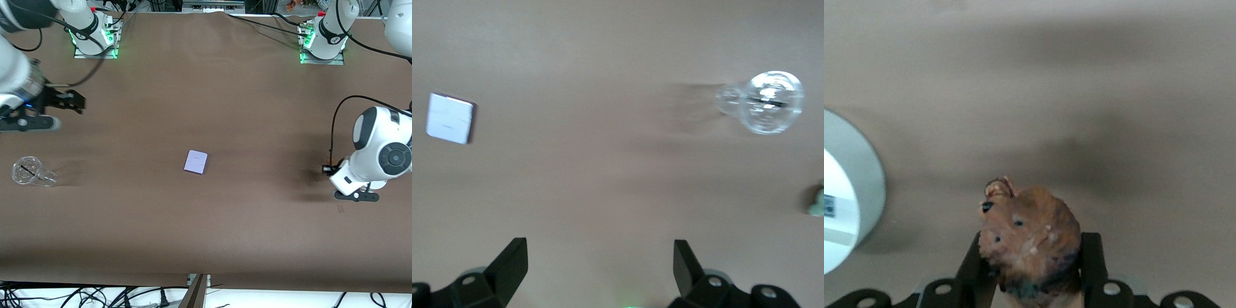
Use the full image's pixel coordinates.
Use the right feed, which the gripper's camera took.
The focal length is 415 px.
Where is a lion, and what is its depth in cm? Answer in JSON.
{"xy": [1029, 248], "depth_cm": 13.1}
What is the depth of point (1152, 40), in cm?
25.6
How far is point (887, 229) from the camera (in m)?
0.30
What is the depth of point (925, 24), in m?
0.26
